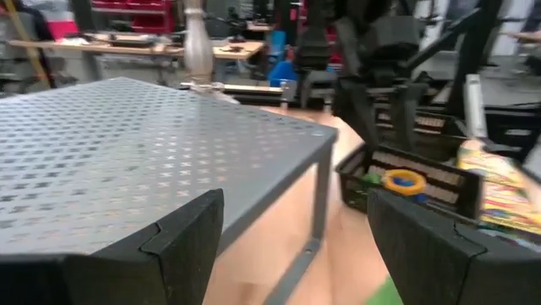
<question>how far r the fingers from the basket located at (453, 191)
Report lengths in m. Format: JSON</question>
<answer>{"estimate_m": 0.336}</answer>
